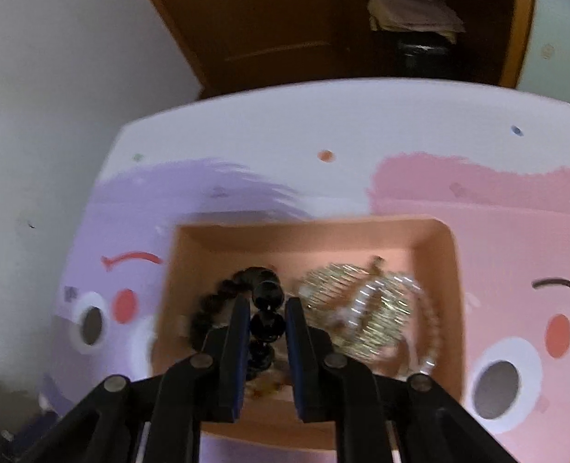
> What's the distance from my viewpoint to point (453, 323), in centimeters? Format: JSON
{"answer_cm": 13.1}
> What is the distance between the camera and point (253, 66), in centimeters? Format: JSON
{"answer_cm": 128.2}
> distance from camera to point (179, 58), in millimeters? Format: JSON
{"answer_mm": 1167}
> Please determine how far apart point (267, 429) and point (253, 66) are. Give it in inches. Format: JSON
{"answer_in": 59.3}
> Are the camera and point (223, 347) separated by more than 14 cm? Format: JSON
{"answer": false}
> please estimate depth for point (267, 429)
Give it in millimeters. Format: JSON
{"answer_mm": 139}
